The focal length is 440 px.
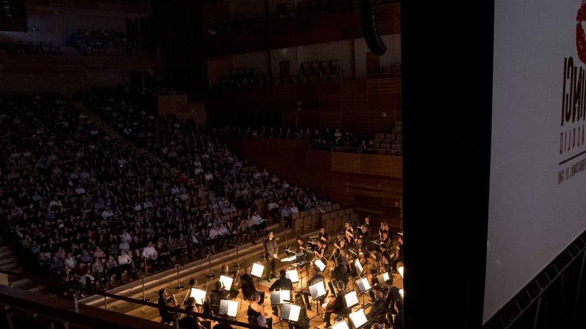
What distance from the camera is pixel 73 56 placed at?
2170 centimetres

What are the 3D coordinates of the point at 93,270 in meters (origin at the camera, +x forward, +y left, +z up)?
(9.22, 4.12, -2.19)

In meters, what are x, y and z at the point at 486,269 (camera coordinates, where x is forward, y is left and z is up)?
(3.76, -1.66, -0.90)

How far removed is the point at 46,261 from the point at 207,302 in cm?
414

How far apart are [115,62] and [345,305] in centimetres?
2080

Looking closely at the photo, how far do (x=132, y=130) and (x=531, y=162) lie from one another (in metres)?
17.8

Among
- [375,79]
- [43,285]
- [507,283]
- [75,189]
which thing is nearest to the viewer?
[507,283]

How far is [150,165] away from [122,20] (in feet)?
48.7

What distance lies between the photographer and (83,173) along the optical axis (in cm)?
1389

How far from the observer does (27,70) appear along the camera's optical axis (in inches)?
802

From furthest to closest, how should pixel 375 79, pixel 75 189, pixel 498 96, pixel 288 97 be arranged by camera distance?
pixel 288 97 → pixel 375 79 → pixel 75 189 → pixel 498 96

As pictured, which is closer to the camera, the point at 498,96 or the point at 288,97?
the point at 498,96

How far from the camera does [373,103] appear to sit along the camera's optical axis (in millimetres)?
16479

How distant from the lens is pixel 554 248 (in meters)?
5.50

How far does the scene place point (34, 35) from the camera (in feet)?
74.4

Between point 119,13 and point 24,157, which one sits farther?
point 119,13

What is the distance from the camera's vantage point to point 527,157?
433 cm

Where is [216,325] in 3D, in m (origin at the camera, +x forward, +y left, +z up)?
(6.01, 1.03, -2.18)

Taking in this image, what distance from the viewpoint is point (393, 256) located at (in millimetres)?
10340

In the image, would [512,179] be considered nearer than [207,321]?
Yes

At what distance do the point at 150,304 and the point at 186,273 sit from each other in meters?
6.56

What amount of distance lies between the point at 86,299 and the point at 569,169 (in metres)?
8.77

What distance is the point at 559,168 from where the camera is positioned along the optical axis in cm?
528
